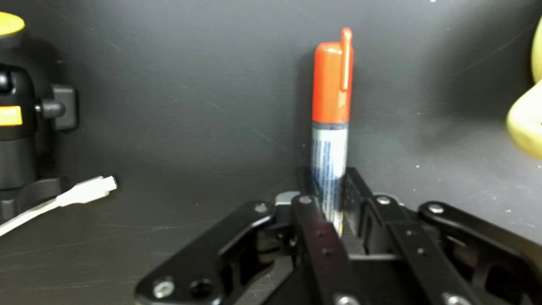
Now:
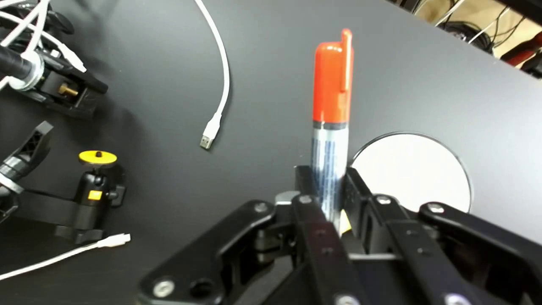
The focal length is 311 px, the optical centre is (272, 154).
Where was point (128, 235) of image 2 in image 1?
[110, 179]
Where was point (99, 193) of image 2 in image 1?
[15, 110]
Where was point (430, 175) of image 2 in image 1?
out of view
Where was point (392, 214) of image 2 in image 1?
on the gripper
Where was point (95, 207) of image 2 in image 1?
[23, 140]
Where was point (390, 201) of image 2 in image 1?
on the gripper
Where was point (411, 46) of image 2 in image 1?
out of view
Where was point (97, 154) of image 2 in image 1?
out of view
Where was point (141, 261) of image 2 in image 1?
[147, 217]
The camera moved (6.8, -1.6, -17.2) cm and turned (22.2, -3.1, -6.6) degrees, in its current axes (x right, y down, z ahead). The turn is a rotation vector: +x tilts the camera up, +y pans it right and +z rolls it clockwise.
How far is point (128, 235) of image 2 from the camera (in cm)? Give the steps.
In image 1: (110, 179)
Lens distortion: small
Without the rotation = (110, 179) rotated by (-22.2, 3.1, 6.6) degrees = (107, 288)
Disparity in y = 288 − 235 = 53 px
Pixels from centre = 288 − 154 = 134 px
Depth = (focal length × move down − pixels from centre × move ahead) ÷ disparity = (311 × (-1.6) − 134 × (-17.2)) ÷ 53 = (-497.6 − (-2304.8)) ÷ 53 = 1807.2 ÷ 53 = 34.1 cm
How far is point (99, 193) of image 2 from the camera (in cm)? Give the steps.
In image 1: (15, 110)
Lens distortion: small
Without the rotation = (15, 110) rotated by (-22.2, 3.1, 6.6) degrees = (41, 204)
Disparity in x = 41 − 99 = -58 px
Pixels from centre = 41 − 272 = -231 px
Depth = (focal length × move right − pixels from centre × move ahead) ÷ disparity = (311 × 6.8 − (-231) × (-17.2)) ÷ (-58) = (2114.8 − 3973.2) ÷ (-58) = -1858.4 ÷ (-58) = 32.0 cm
